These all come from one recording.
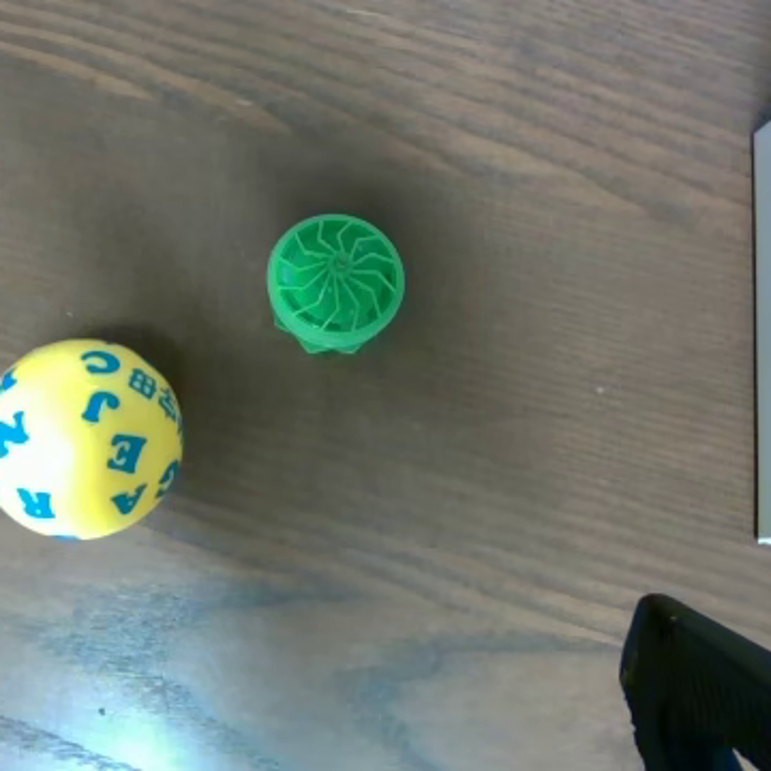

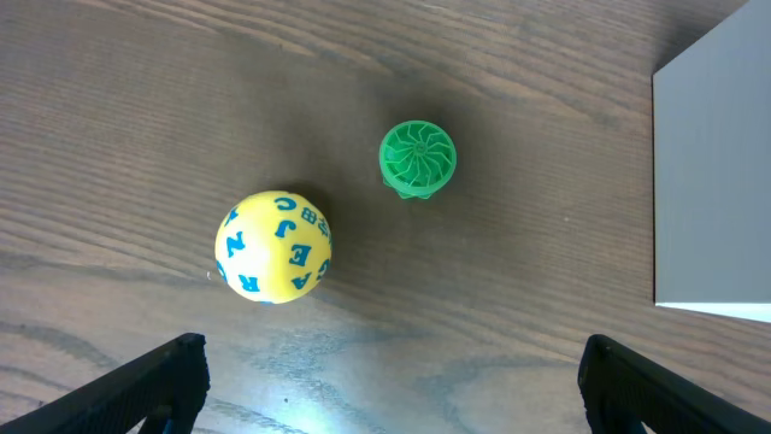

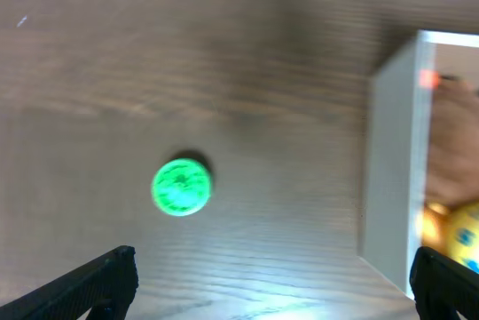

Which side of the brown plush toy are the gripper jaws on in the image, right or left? Left
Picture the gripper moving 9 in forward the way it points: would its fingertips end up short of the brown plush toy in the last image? No
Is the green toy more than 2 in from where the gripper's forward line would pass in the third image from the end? No
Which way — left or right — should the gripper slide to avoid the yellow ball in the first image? Right
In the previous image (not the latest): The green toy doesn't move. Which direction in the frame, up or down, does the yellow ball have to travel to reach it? Up
